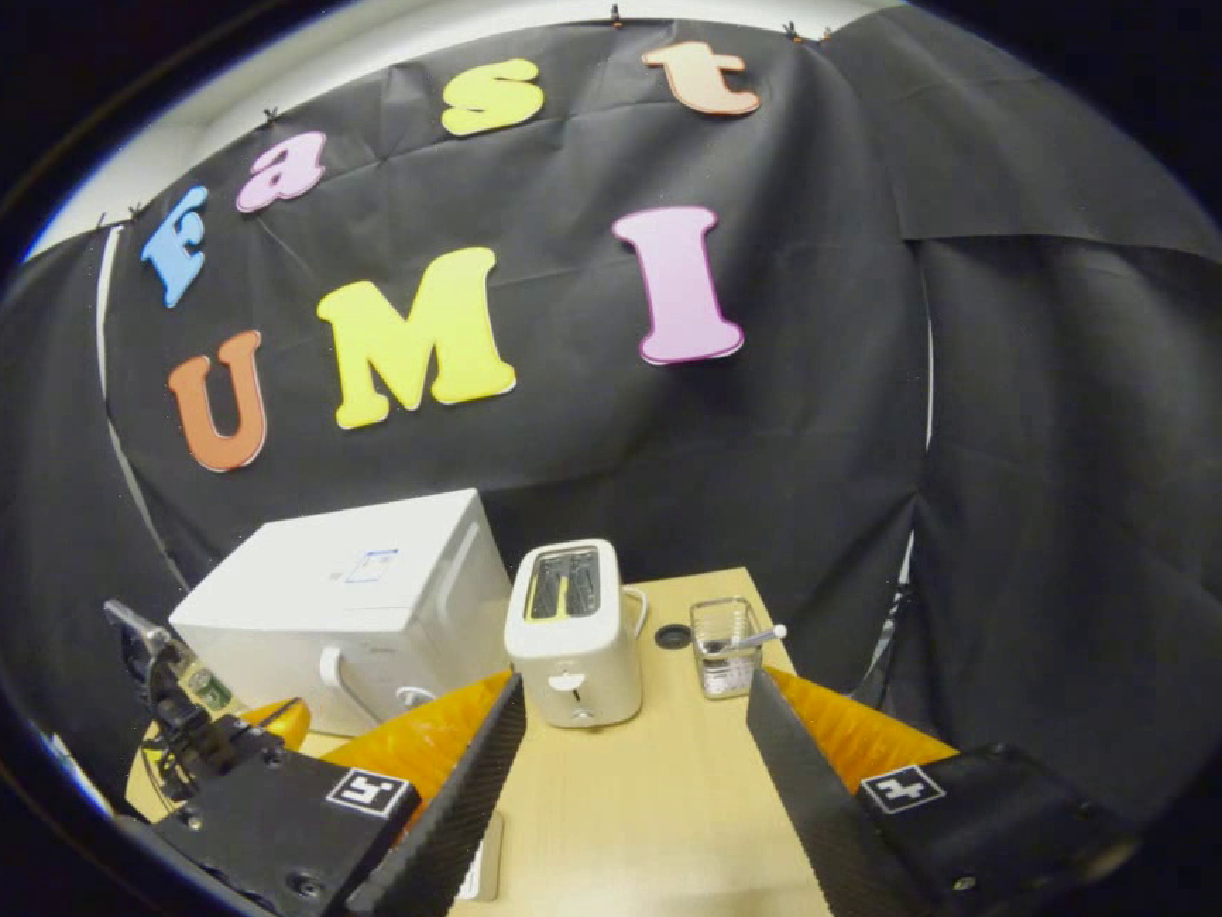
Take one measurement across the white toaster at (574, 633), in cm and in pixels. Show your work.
Physical size ~ 13.6 cm
Edge pixels: (504, 633), (632, 633)
Size in the image = 632 - 504 = 128 px
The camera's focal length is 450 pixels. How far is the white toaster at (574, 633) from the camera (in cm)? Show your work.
Depth = focal length * physical size / size in the image = 450 * 13.6 / 128 = 47.8 cm
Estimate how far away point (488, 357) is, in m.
0.703
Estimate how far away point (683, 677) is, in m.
0.548
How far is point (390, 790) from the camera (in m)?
0.064
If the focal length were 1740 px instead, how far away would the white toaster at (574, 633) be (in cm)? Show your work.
Depth = focal length * physical size / size in the image = 1740 * 13.6 / 128 = 184.9 cm
